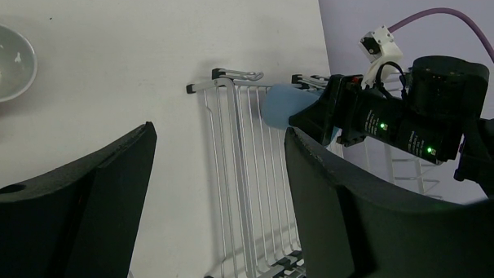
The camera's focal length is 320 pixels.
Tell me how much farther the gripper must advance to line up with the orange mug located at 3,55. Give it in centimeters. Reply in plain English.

Depth-wise, along the approach, the orange mug located at 3,55 lies in front of the fingers by 13.9cm.

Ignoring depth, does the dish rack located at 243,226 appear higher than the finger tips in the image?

No.

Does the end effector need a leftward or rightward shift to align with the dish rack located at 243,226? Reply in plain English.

Relative to the gripper, the dish rack located at 243,226 is on the right.

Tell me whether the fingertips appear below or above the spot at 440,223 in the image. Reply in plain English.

In the image, the fingertips are above the spot at 440,223.

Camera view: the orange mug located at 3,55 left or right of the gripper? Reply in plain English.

To grasp the orange mug located at 3,55, the jaws have to slide left.

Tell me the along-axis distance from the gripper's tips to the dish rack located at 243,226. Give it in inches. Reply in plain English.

Along where the gripper points, the separation between its tips and the dish rack located at 243,226 is 2.4in.

